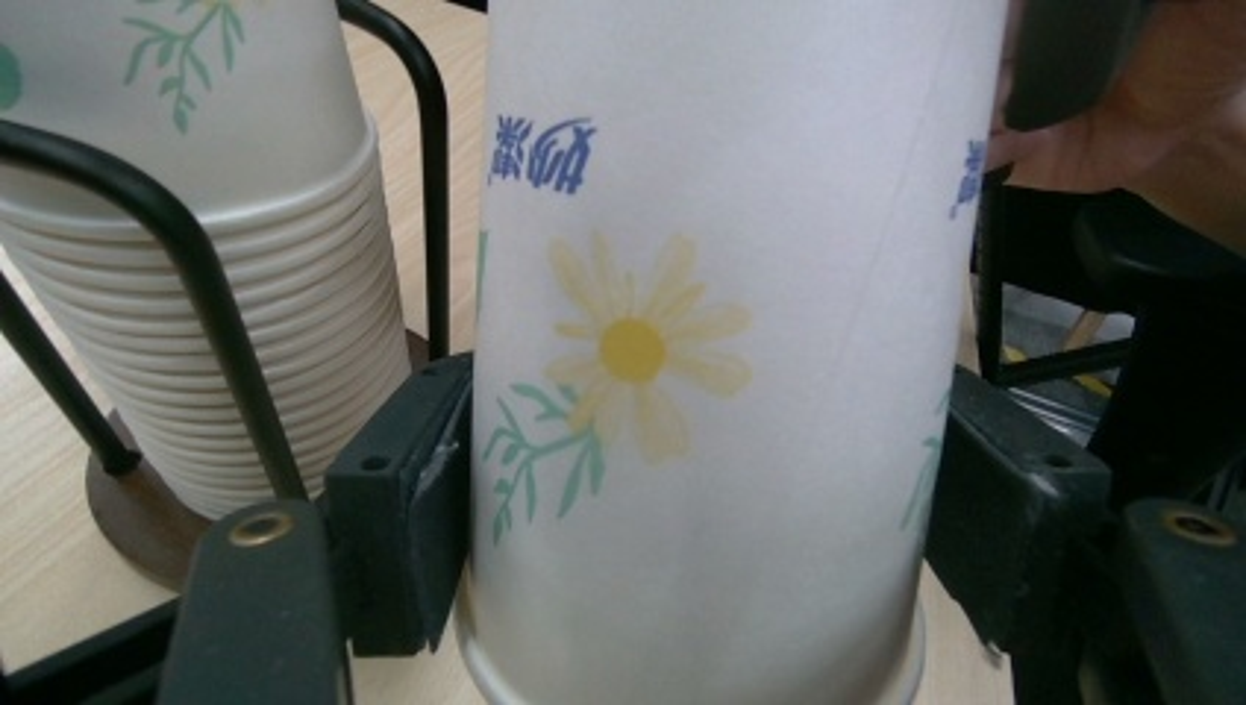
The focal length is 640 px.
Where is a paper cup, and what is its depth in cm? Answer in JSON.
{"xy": [733, 168], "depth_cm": 5.3}
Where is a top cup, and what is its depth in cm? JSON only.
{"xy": [201, 86], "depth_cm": 10.0}
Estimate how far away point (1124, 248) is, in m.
0.32
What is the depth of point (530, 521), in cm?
6.7
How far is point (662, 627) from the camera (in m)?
0.06
